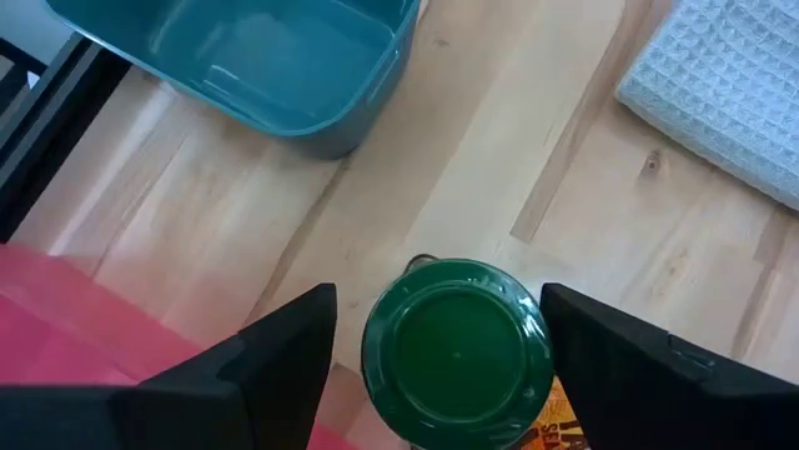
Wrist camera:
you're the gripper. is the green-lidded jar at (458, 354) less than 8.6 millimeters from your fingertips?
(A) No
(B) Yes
(A)
